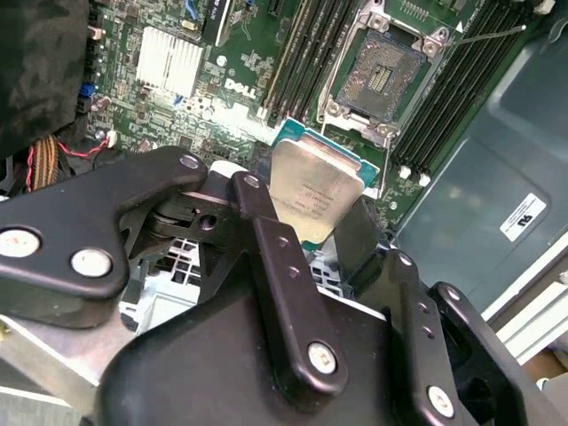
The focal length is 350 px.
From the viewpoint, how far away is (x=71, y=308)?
0.186ft

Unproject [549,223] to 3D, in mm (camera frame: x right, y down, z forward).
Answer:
(155, 7, 202)

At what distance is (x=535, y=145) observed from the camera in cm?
23.0

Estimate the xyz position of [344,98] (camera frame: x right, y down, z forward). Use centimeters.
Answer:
(5.1, -9.2, 28.7)

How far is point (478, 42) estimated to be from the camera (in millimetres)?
265

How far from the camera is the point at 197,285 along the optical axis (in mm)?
309

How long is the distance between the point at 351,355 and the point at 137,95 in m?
0.28

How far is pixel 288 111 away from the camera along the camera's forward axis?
291 millimetres

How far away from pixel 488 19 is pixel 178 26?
0.23m

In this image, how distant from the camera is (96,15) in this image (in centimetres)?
25.7

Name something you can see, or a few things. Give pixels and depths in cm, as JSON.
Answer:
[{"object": "cpu", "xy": [315, 186], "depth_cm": 14.6}, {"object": "open socket", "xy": [382, 80], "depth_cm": 28.1}]

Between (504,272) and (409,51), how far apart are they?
17.4 centimetres

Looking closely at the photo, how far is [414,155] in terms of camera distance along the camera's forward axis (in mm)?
315

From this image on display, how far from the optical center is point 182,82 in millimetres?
279

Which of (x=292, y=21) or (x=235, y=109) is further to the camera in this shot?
(x=235, y=109)

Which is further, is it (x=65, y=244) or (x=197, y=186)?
(x=197, y=186)

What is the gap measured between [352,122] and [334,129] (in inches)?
0.72
